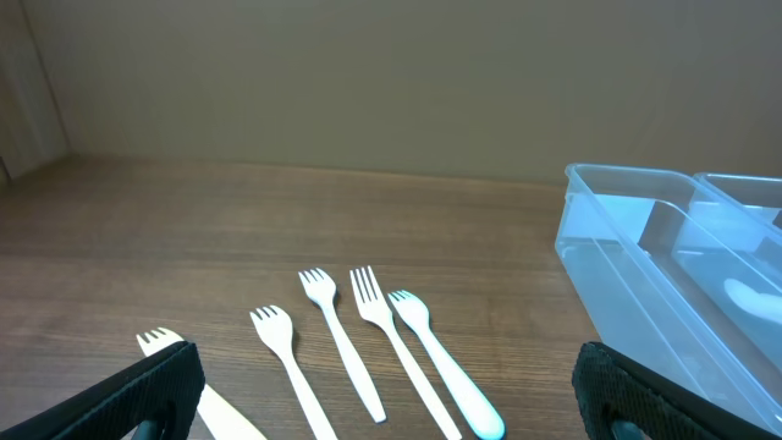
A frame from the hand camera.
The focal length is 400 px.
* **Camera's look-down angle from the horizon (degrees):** 30°
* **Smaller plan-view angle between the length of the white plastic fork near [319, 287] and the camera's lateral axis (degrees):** 61°
